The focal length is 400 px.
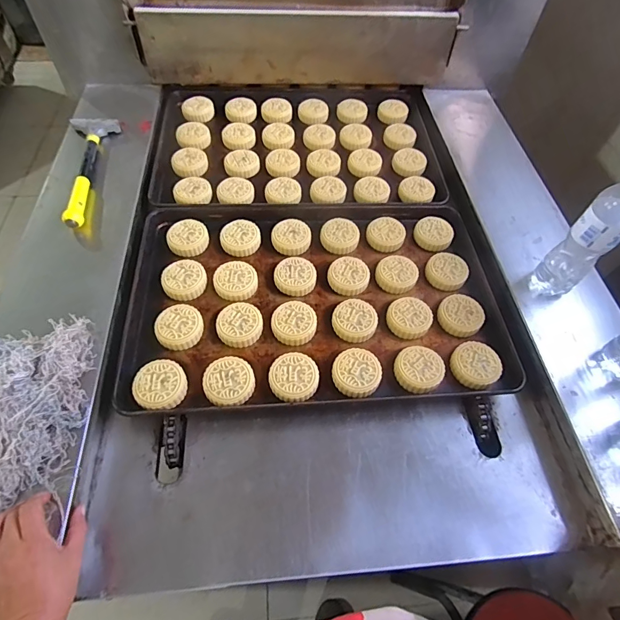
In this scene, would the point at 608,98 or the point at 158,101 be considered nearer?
the point at 158,101

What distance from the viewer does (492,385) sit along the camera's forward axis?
0.608 metres

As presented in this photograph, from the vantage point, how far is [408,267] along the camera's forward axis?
70.8 centimetres

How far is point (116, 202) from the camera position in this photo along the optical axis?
75.0 cm

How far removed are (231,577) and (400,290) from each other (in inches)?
19.19

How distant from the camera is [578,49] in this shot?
4.719 ft

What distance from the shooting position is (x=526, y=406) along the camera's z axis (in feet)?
2.072

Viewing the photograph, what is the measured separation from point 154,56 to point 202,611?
1.416 m

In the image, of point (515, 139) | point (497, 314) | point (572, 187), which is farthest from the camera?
point (572, 187)

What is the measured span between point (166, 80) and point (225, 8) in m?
0.204

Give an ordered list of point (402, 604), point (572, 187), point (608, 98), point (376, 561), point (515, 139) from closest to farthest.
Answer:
point (376, 561)
point (515, 139)
point (402, 604)
point (608, 98)
point (572, 187)

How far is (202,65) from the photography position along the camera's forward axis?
2.984 ft

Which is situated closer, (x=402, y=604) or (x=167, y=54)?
(x=167, y=54)

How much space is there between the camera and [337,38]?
0.895 meters

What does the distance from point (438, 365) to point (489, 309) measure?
5.96 inches

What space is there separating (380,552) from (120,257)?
1.954 ft

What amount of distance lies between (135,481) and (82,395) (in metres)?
0.135

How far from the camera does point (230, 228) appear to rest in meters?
0.738

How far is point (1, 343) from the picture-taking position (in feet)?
1.751

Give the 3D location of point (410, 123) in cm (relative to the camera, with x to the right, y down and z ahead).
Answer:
(24.2, -45.0, 96.5)

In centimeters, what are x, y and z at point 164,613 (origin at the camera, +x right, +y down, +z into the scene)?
(-40.2, 84.3, 110.6)

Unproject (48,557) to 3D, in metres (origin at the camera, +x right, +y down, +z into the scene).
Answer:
(-0.267, 0.252, 0.407)
